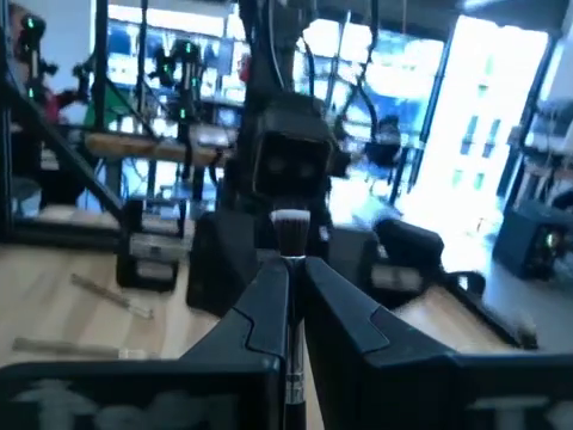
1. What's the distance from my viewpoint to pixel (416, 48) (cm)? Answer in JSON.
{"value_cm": 451}
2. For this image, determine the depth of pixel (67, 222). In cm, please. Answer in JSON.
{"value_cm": 61}
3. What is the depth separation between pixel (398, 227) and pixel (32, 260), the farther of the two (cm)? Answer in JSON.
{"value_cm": 28}
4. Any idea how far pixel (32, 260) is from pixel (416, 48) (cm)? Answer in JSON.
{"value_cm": 482}
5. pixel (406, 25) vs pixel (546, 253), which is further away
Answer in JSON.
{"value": "pixel (406, 25)"}
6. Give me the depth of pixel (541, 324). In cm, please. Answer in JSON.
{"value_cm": 237}
